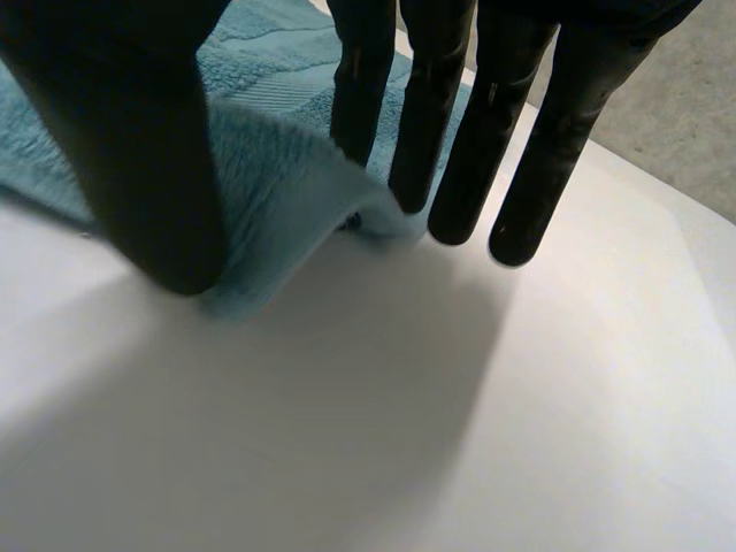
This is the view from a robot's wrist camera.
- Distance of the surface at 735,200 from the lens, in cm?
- It's roughly 54.8cm from the lens.
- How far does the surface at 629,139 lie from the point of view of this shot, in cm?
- That's 56.7cm.
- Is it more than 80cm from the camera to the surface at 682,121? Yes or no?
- no
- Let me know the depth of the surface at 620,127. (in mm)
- Depth: 565mm.
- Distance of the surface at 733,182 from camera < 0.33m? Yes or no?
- no
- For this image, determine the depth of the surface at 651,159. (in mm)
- About 565mm.
